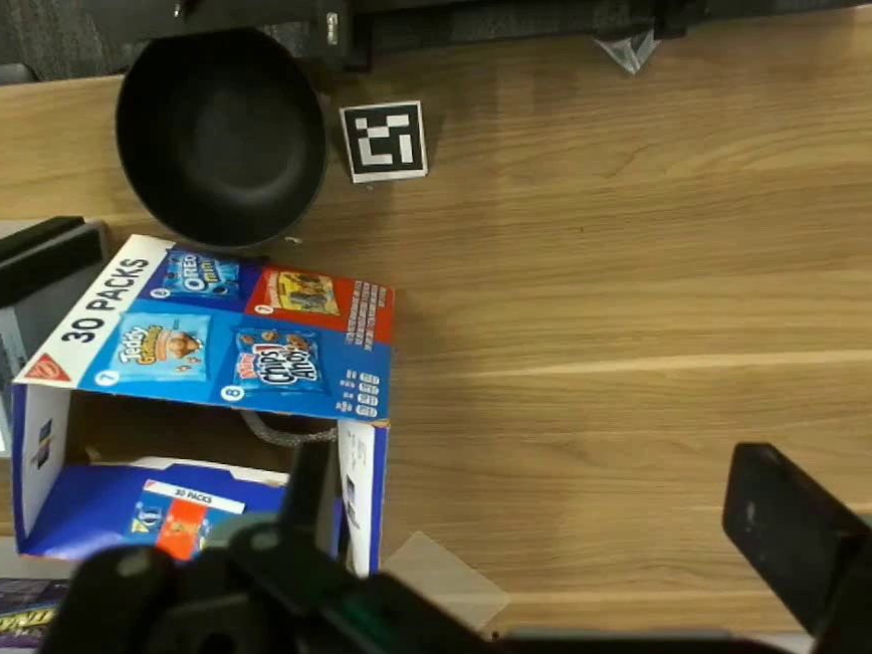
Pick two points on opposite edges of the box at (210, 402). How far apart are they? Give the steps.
Actual size ~ 23.5 cm
Edge pixels: (14, 392), (386, 411)
Apparent size = sqrt((386 - 14)**2 + (411 - 392)**2) = 372 px
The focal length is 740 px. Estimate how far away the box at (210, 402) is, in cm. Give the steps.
Distance = focal length * actual size / apparent size = 740 * 23.5 / 372 = 46.7 cm
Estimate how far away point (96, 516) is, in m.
0.55
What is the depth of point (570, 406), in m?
0.71
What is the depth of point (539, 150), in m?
0.62
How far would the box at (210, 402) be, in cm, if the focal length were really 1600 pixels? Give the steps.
Distance = focal length * actual size / apparent size = 1600 * 23.5 / 372 = 101.1 cm
